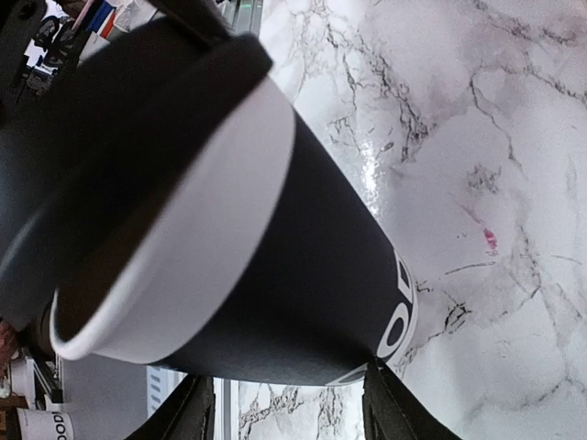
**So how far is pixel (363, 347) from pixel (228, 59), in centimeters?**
around 8.6 cm

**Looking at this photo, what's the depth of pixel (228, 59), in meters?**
around 0.044 m

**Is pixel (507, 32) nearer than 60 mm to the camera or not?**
no

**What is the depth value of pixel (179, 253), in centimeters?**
around 4.1 cm

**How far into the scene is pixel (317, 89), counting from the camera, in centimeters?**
around 19.4 cm

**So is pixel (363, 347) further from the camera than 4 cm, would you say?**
yes

